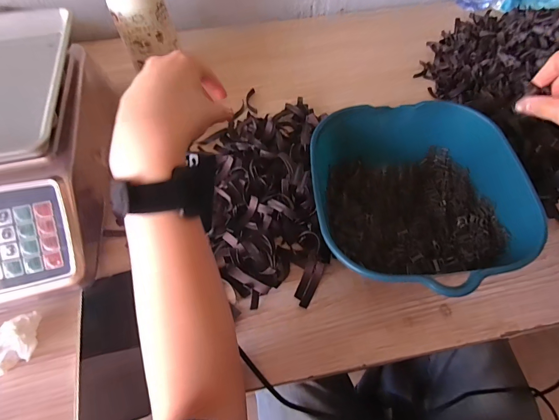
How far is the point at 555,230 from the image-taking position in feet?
1.242

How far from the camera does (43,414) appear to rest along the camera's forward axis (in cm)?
31.8

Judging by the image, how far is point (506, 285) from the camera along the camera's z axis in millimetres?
348

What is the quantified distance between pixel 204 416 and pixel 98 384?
0.520 feet

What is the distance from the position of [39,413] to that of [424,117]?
19.65 inches

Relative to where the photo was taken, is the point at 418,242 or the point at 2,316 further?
the point at 2,316

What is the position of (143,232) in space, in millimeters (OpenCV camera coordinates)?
(-92, 15, 232)

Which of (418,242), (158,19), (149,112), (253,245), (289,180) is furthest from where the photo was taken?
(158,19)

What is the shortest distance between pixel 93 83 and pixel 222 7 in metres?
0.278

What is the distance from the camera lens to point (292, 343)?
334 mm

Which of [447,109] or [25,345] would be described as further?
[447,109]

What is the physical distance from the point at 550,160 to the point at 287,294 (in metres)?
0.360

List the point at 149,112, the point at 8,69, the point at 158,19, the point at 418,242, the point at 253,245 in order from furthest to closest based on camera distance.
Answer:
the point at 8,69
the point at 158,19
the point at 253,245
the point at 418,242
the point at 149,112

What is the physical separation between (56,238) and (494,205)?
46.3 cm

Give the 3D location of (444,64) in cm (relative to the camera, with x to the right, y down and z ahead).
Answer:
(27.0, -23.8, 52.9)

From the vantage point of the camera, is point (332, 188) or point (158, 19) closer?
point (332, 188)

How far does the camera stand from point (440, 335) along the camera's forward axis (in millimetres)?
331

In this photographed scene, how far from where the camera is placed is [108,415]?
13.08 inches

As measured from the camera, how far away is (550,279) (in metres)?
0.352

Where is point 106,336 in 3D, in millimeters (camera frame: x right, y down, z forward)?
(-185, 137, 371)

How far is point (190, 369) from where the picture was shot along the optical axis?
0.794 feet

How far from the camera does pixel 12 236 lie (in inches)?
13.83

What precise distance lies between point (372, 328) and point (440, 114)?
25.7cm
